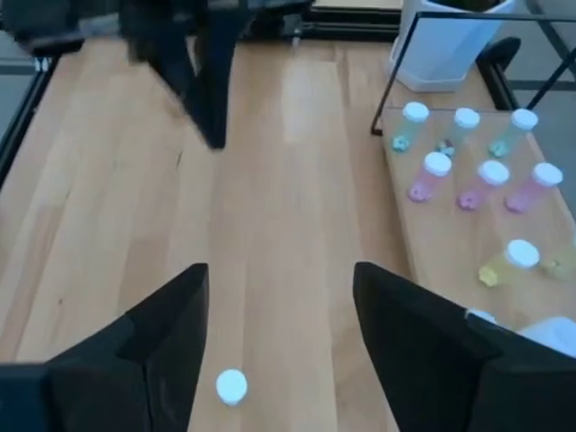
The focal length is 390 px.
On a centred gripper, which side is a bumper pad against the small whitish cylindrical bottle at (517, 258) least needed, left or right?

Left

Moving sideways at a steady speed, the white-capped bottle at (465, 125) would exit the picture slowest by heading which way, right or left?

Left

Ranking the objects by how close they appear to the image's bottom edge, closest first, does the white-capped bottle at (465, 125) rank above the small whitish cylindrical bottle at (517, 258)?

No

